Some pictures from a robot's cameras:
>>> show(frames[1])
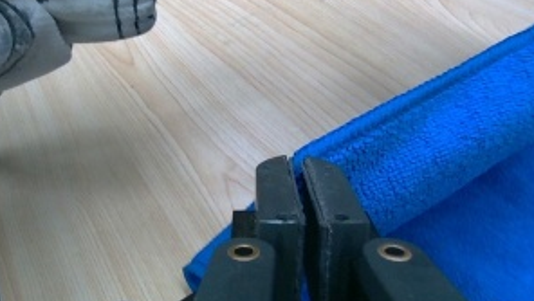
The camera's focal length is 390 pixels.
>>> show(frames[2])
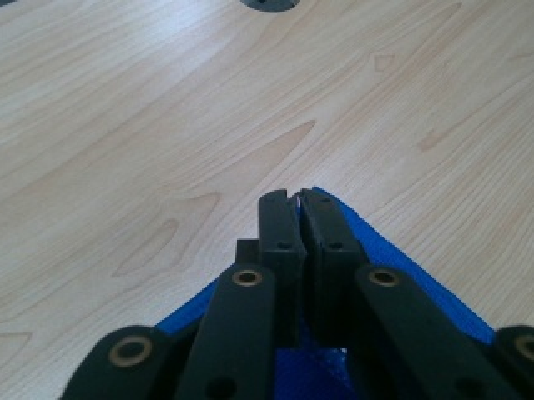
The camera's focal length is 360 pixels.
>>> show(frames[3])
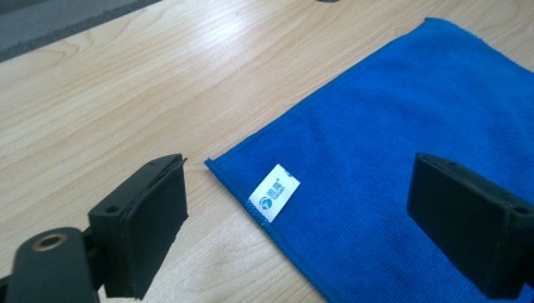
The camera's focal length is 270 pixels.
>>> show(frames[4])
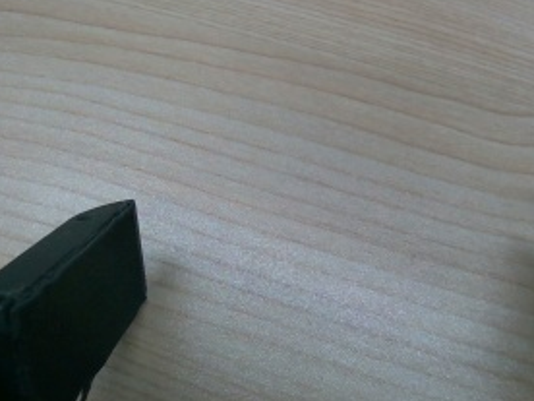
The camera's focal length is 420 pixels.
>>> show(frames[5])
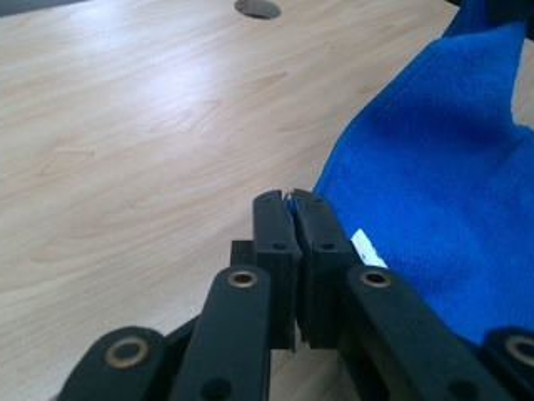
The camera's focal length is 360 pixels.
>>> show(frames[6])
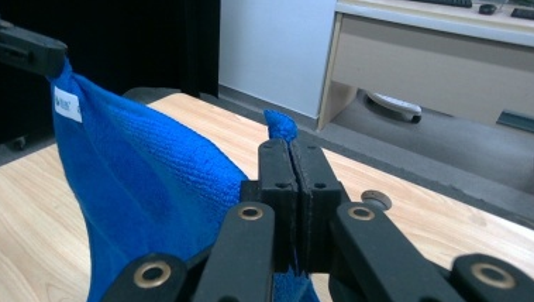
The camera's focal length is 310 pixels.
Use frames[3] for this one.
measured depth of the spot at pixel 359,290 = 15.9 cm
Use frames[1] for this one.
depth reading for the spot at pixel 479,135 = 15.7 cm
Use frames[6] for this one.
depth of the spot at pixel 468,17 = 122.9 cm
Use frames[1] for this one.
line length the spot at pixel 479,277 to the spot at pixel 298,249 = 13.3 cm
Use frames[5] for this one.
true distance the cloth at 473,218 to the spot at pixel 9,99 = 29.6 cm
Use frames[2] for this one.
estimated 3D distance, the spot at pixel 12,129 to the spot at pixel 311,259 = 17.9 cm
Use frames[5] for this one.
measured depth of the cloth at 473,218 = 20.0 cm
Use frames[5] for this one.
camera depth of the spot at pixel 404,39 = 38.4 cm
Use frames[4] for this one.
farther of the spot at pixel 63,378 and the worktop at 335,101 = the worktop at 335,101
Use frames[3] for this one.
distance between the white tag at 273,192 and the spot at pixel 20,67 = 22.9 cm
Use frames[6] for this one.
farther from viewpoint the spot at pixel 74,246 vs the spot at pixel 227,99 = the spot at pixel 227,99
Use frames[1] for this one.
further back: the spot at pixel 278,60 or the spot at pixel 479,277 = the spot at pixel 278,60
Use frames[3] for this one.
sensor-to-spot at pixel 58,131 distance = 19.5 cm
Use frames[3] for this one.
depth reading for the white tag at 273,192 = 18.1 cm
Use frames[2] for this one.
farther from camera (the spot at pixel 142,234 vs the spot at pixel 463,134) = the spot at pixel 463,134
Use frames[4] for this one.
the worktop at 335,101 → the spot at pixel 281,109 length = 1.6 cm
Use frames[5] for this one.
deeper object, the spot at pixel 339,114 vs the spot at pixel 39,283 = the spot at pixel 339,114
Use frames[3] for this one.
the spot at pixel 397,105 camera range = 23.2 cm
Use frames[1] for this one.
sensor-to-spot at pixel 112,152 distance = 24.7 cm
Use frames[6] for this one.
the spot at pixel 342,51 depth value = 156.5 cm
